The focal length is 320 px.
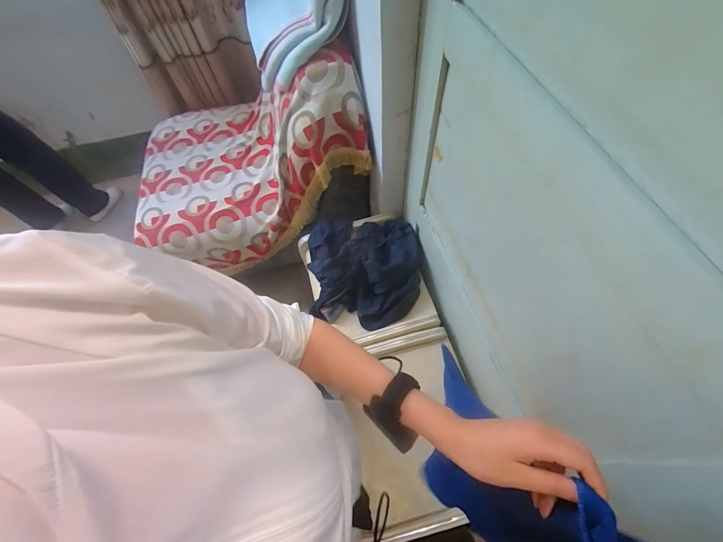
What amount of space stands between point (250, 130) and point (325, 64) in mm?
697

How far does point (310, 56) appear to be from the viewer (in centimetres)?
93.1

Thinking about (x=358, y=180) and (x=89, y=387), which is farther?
(x=358, y=180)

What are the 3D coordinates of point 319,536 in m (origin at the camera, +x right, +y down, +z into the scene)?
(-0.025, 0.162, 0.193)

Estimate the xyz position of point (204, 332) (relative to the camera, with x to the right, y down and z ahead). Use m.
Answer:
(-0.092, 0.036, 0.186)

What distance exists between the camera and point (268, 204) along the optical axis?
1.280 metres

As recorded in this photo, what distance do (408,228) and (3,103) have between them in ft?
6.426

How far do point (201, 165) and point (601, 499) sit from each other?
1.565 metres

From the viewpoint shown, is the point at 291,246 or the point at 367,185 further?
the point at 291,246

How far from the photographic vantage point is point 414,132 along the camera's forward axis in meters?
0.872

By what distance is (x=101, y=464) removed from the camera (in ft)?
0.404

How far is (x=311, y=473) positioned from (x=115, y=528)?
0.106 meters

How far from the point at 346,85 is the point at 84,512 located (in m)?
1.033

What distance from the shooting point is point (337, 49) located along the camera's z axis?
934 millimetres

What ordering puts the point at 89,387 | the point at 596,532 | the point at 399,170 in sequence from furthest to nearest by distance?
the point at 399,170 > the point at 596,532 > the point at 89,387

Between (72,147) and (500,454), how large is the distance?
2.277 metres

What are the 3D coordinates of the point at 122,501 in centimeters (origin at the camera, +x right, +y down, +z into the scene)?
(-9.2, 8.9, 12.2)

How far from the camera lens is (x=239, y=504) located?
0.160 meters

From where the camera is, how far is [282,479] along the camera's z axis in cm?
18.1

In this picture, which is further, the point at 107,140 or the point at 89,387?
the point at 107,140

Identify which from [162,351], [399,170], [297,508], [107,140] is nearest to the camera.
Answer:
[162,351]

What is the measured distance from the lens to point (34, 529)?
0.333 ft

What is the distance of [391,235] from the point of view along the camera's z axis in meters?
1.086
